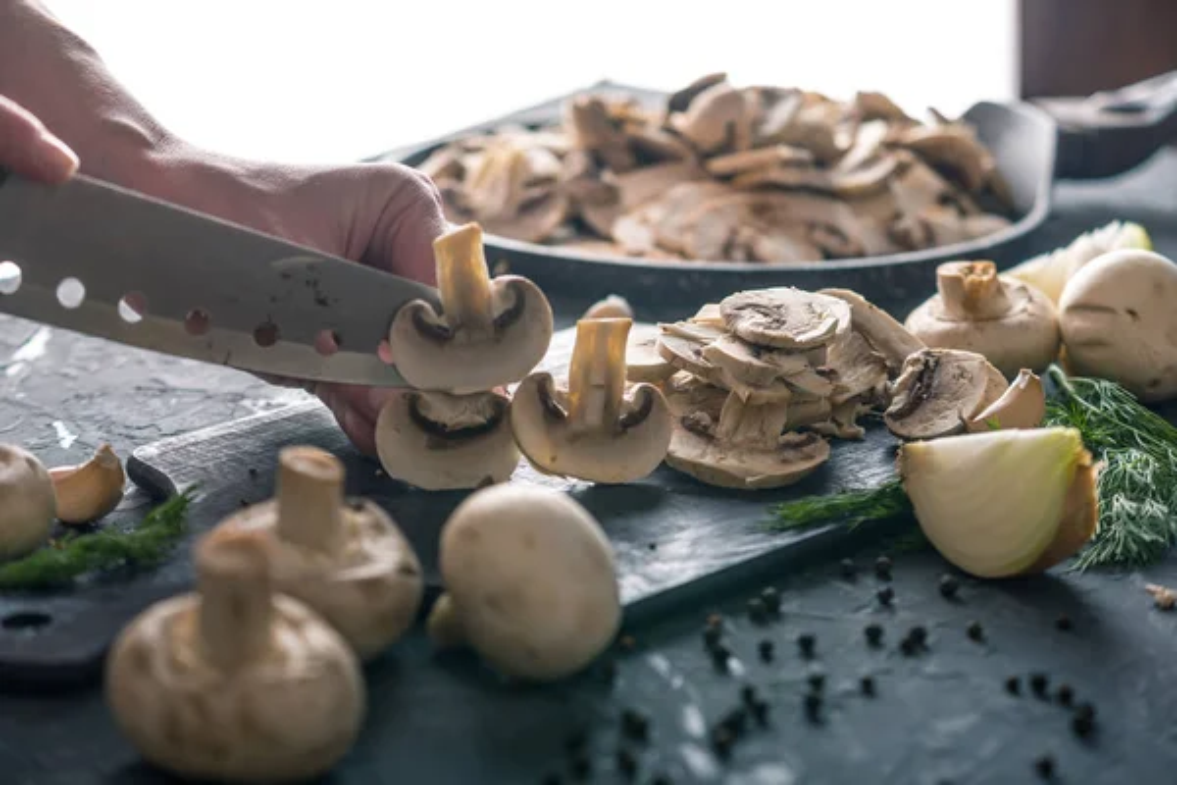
**The whole white mushroom @ (526, 583) vs the sliced mushroom slice @ (471, 324), which is nearer the lens?**
Looks like the whole white mushroom.

**What's the end-to-end length of the pile of mushroom slices @ (726, 175)? Round it.**
About 10 inches, I think.

**How far apart are the sliced mushroom slice @ (471, 324) and the whole white mushroom @ (526, 583) in real space, point to point? Round it.**
~5 inches

**Does the whole white mushroom @ (526, 583) measure less than 3 inches from side to side? True or false?**
True.

**is the sliced mushroom slice @ (471, 324) over 1 inch wide
True or false?**
True.

**I'd like the distance from the camera to the pile of mushroom slices @ (726, 175). Round it.**
About 37 inches.

